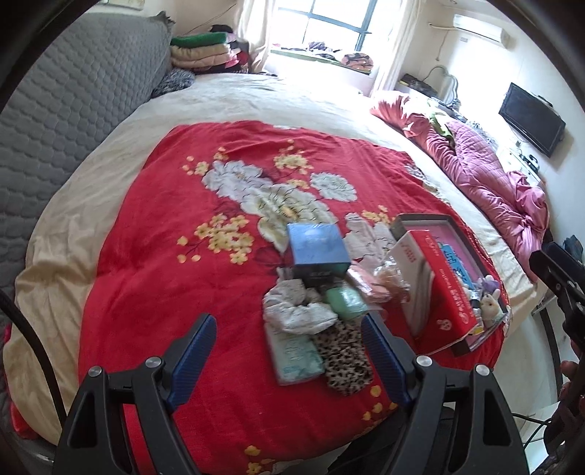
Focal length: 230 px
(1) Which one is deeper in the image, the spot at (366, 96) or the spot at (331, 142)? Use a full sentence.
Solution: Of the spot at (331, 142) and the spot at (366, 96), the more distant from the viewpoint is the spot at (366, 96).
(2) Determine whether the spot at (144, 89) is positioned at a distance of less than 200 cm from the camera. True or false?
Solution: True
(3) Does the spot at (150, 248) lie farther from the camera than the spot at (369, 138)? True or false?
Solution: False
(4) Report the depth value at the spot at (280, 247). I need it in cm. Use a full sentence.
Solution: The spot at (280, 247) lies at roughly 35.3 cm from the camera.
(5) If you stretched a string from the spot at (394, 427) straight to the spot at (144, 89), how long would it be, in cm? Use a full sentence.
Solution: The Euclidean distance from the spot at (394, 427) to the spot at (144, 89) measures 147.1 cm.
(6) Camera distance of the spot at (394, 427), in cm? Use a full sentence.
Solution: By my estimate, the spot at (394, 427) is 22.0 cm from the camera.
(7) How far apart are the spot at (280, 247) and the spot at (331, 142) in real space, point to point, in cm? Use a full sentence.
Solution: The direct distance between the spot at (280, 247) and the spot at (331, 142) works out to 45.4 cm.
